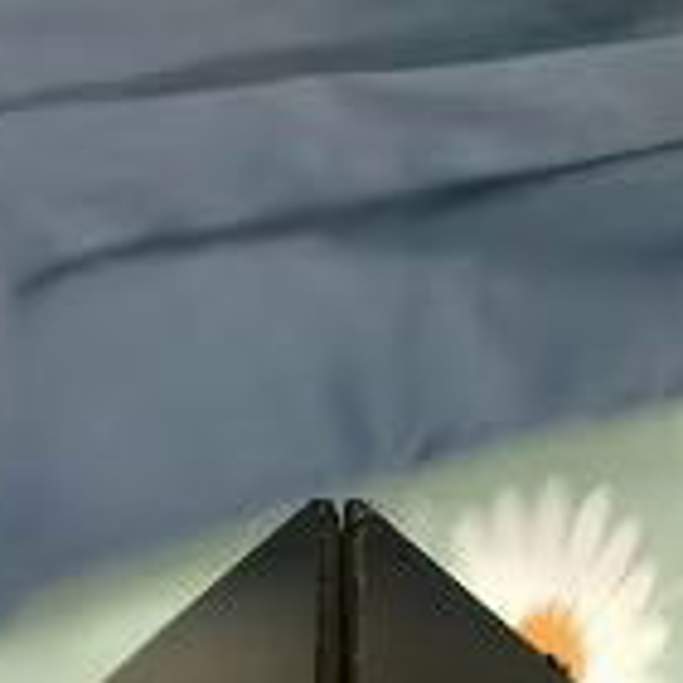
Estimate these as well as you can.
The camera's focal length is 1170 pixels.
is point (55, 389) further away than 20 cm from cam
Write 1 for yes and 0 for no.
1
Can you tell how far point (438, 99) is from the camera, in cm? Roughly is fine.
37 cm
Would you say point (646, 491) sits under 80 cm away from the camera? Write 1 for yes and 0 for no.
1
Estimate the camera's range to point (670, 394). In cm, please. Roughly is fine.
42 cm
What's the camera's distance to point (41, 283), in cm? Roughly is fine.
29 cm
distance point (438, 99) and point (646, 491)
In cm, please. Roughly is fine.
16 cm
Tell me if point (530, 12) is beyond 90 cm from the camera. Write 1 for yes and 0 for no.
0
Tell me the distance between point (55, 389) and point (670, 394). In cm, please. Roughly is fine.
23 cm
